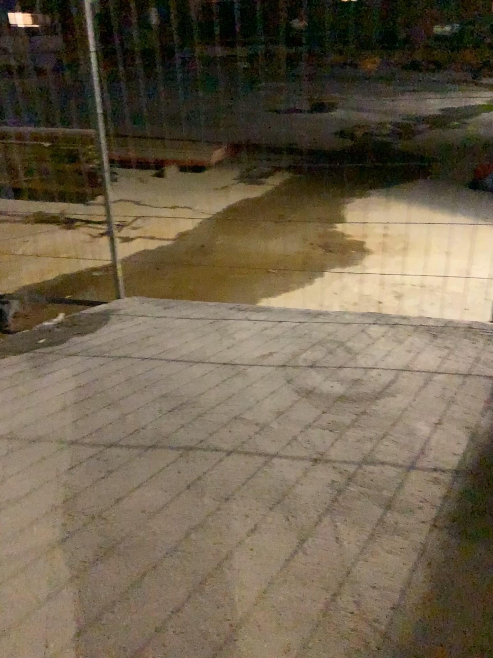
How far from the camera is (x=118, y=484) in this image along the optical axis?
1971mm

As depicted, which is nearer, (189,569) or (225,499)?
(189,569)

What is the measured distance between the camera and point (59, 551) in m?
1.73

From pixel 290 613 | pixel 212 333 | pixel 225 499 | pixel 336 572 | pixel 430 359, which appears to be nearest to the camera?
pixel 290 613

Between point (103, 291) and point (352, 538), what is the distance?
267cm

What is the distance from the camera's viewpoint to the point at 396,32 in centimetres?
246

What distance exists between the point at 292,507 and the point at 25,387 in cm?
146

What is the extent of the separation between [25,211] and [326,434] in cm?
233

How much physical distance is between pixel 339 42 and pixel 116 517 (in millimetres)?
2231

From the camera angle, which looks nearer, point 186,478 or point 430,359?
point 186,478

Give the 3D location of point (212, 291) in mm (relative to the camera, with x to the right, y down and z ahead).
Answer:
(-245, -266, 3963)

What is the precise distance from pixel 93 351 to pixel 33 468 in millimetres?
871

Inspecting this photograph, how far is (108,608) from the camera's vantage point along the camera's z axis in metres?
1.54

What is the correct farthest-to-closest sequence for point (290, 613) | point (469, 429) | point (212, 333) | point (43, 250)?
point (43, 250)
point (212, 333)
point (469, 429)
point (290, 613)

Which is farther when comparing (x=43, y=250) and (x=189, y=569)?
(x=43, y=250)

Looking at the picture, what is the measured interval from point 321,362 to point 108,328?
1.23m

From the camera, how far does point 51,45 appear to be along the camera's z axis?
2766 mm

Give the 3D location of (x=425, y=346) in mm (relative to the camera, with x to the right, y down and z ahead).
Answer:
(852, 83, 2635)

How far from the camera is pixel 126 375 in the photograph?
8.62ft

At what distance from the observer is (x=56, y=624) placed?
1517 millimetres

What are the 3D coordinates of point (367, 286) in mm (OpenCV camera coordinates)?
(844, -293, 3826)

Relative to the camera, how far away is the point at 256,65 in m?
2.67

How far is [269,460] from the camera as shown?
6.63ft
